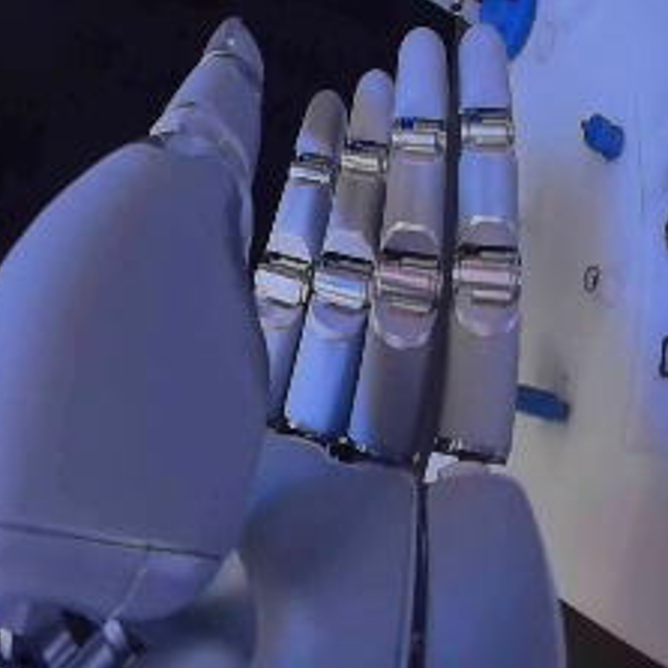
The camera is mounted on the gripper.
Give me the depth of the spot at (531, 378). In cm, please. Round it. 22 cm
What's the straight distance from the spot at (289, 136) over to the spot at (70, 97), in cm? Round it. 38 cm
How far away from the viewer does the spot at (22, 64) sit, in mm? 503 mm
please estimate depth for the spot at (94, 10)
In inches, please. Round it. 21 in
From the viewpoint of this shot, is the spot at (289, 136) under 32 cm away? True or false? False
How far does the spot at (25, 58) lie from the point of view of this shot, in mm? 503 mm
